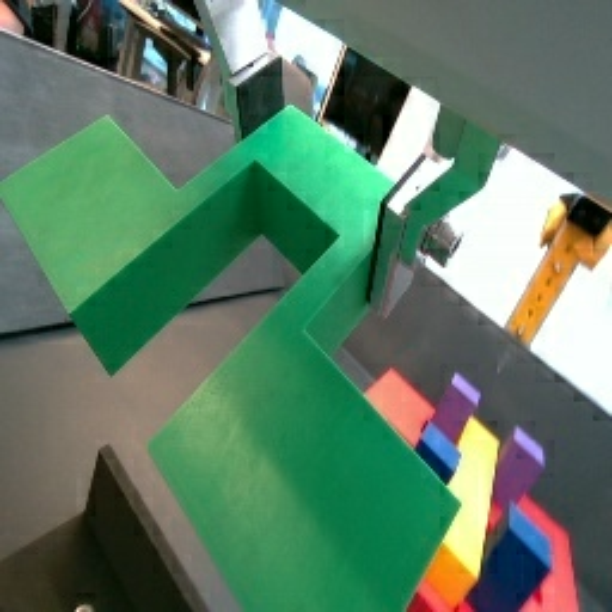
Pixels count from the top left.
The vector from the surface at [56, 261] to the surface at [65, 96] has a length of 335 mm.
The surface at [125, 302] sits 122 mm from the camera.
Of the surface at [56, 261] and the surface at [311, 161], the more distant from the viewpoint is the surface at [311, 161].
